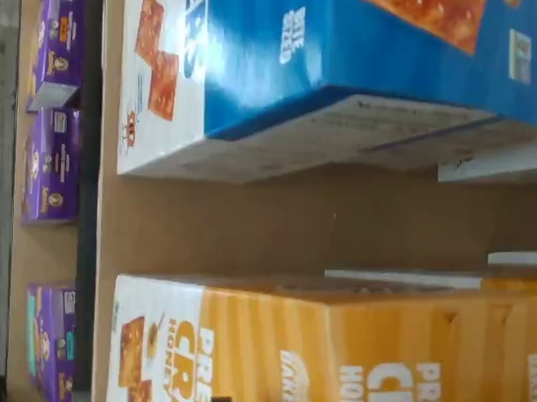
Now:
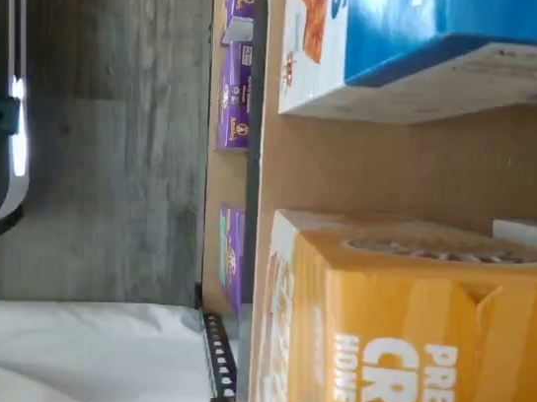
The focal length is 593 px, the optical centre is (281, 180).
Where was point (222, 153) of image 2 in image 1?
[30, 227]
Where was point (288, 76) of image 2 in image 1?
[130, 136]
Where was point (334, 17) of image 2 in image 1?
[188, 76]
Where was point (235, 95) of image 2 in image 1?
[47, 163]
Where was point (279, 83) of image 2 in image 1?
[118, 143]
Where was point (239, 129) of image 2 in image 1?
[52, 200]
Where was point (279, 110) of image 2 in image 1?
[118, 171]
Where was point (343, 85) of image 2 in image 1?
[202, 139]
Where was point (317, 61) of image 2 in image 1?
[168, 118]
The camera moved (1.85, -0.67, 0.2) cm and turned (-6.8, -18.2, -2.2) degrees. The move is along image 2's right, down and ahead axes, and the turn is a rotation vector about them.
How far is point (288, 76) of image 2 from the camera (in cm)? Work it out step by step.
Same point in image 1: (130, 136)
Lens distortion: small
Without the rotation = (130, 136) rotated by (6.8, 18.2, 2.2) degrees = (324, 64)
Parallax in x = 324 - 288 = 36 px
Pixels from centre = 324 - 281 = 43 px
Depth = (focal length * move right - pixels from centre * move ahead) / parallax = (593 * 1.85 - 43 * 0.2) / 36 = (1097.05 - 8.6) / 36 = 1088.45 / 36 = 30.2 cm
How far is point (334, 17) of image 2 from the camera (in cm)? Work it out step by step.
Same point in image 1: (188, 76)
Lens distortion: small
Without the rotation = (188, 76) rotated by (6.8, 18.2, 2.2) degrees = (384, 1)
Parallax in x = 384 - 334 = 50 px
Pixels from centre = 384 - 281 = 103 px
Depth = (focal length * move right - pixels from centre * move ahead) / parallax = (593 * 1.85 - 103 * 0.2) / 50 = (1097.05 - 20.6) / 50 = 1076.45 / 50 = 21.5 cm
